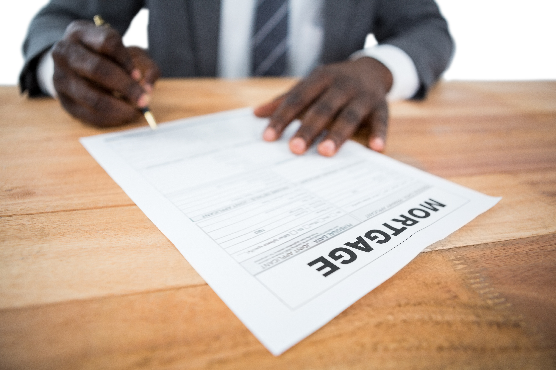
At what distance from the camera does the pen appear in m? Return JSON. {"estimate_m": 0.426}
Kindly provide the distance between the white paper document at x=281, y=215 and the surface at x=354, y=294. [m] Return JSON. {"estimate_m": 0.083}
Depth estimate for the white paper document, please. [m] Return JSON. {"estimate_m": 0.284}
